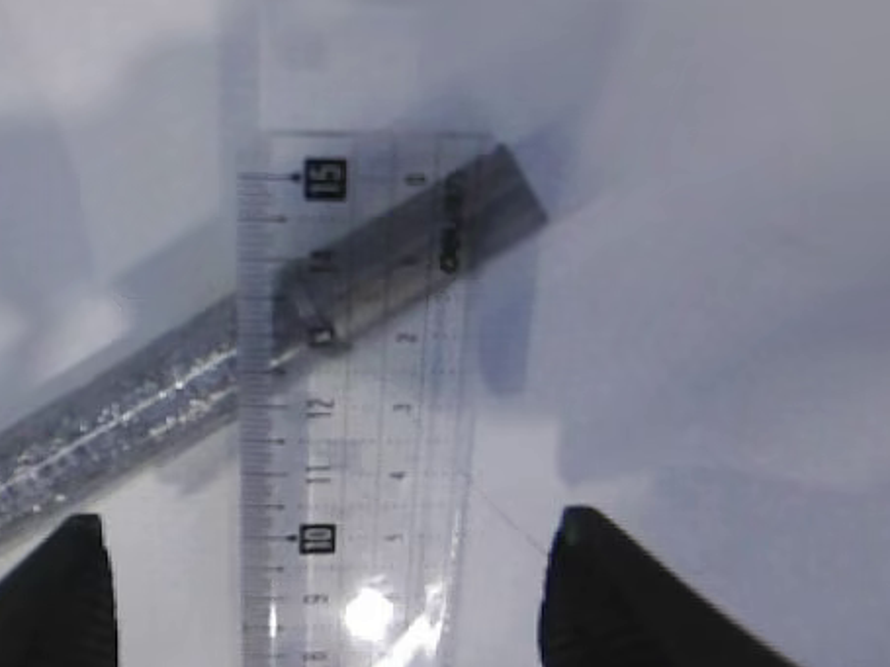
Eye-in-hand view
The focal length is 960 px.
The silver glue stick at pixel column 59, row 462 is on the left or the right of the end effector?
left

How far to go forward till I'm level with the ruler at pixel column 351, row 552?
2.2 centimeters

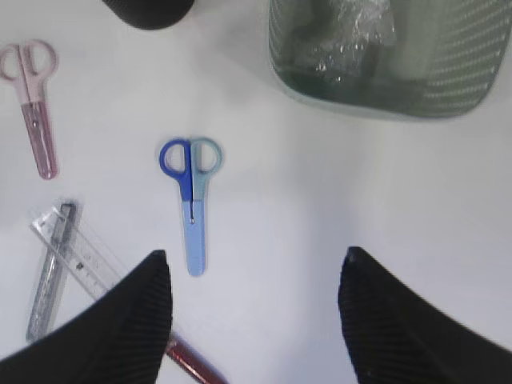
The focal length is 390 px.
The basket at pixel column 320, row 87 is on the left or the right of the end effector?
right

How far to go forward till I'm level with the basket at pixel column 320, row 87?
23.8 centimeters

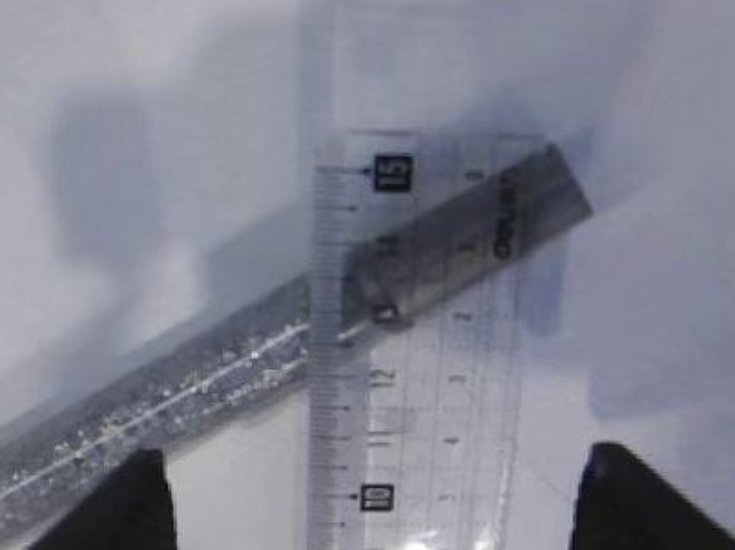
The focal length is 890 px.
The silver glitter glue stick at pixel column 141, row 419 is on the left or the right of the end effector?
left

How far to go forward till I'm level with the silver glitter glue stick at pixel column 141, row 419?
2.0 centimeters

